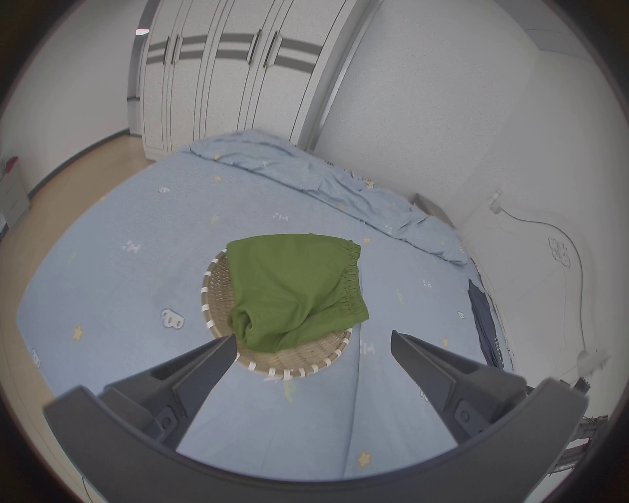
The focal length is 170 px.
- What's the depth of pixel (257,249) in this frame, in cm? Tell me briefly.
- Looking through the camera, pixel (257,249) is about 28.9 centimeters away.
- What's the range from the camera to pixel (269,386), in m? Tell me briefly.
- In this image, the depth of pixel (269,386) is roughly 0.242 meters.
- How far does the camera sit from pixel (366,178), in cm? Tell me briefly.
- Measured from the camera, pixel (366,178) is 159.3 centimeters away.
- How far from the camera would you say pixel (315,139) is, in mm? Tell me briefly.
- Pixel (315,139) appears at a camera distance of 1402 millimeters.
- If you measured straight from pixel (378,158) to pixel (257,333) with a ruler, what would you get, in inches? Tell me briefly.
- The 3D distance between pixel (378,158) and pixel (257,333) comes to 67.5 inches.
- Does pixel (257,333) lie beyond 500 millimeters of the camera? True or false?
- false
